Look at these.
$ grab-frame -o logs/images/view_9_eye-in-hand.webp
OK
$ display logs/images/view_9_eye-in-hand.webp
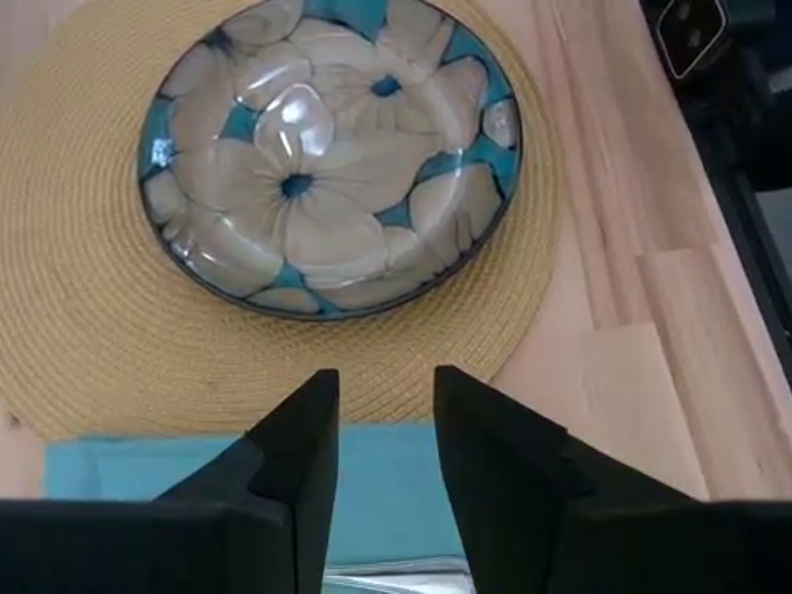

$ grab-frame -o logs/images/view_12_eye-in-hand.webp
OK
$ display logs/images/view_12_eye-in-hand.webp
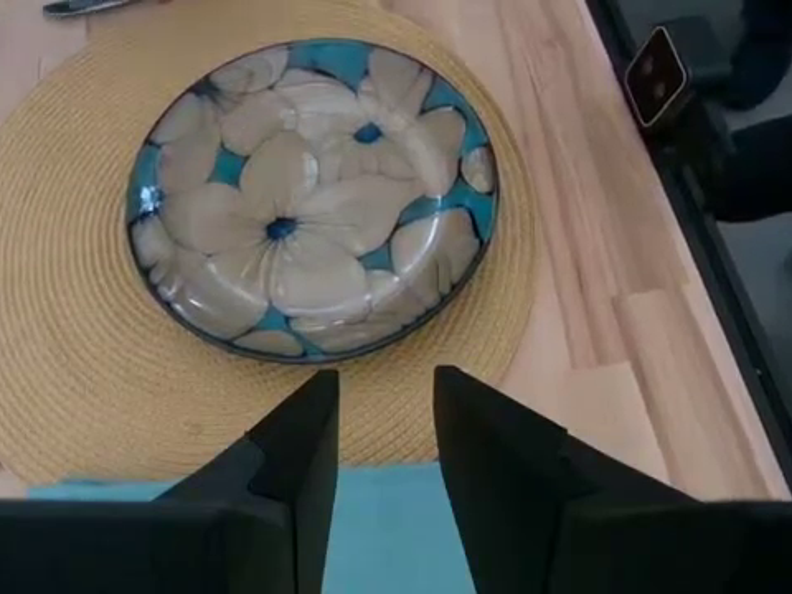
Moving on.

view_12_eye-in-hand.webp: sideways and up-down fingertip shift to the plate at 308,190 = Left 2.8 centimeters, up 0.9 centimeters.
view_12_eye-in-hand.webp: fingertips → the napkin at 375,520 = 16.2 centimeters.
